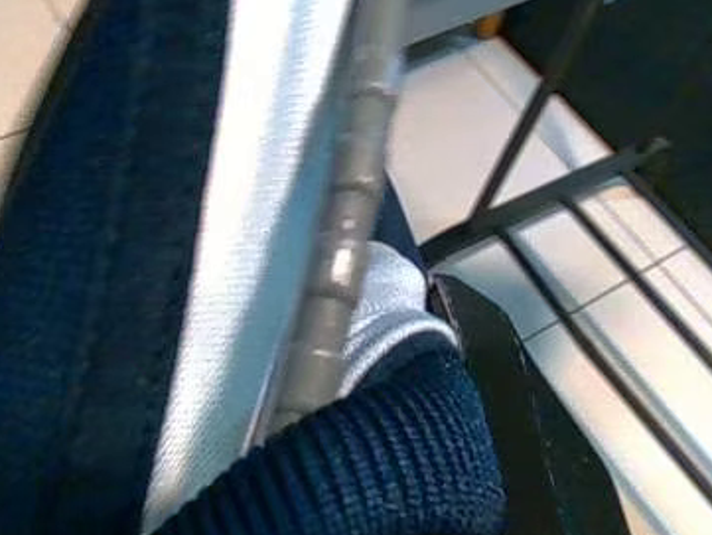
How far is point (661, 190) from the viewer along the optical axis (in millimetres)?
1038

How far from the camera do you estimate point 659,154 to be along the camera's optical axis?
105.4 cm

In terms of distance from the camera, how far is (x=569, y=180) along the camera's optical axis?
1.005 m

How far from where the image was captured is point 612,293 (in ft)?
3.171

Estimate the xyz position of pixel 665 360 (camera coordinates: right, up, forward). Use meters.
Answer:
(0.360, -0.106, 0.931)

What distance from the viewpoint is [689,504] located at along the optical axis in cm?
85.2

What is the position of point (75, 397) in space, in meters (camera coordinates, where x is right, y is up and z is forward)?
(-0.026, -0.012, 0.073)

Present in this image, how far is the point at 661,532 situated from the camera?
834mm

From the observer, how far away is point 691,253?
999 millimetres

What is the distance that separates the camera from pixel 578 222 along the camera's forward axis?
99.9cm

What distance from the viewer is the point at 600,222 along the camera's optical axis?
1.007m

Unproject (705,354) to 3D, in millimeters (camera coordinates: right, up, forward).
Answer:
(409, -100, 936)
